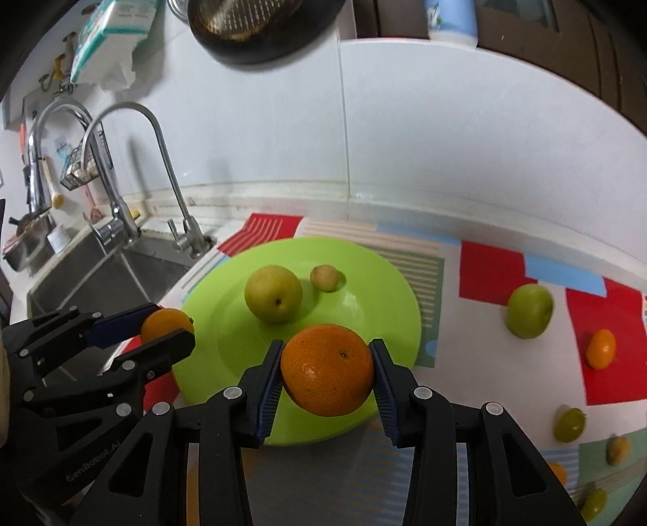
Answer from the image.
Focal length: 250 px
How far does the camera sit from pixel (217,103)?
27.6 cm.
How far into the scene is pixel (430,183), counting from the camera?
26.5 cm.
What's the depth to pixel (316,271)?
Approximately 23.2 cm.
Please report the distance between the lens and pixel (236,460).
The camera is 5.0 cm from pixel (236,460).
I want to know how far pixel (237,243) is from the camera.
Estimated at 30.8 cm.
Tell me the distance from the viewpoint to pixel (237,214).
Roughly 38.6 cm.
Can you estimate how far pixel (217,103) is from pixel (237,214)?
Estimated: 18.8 cm.
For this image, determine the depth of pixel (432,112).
Looks like 20.7 cm.
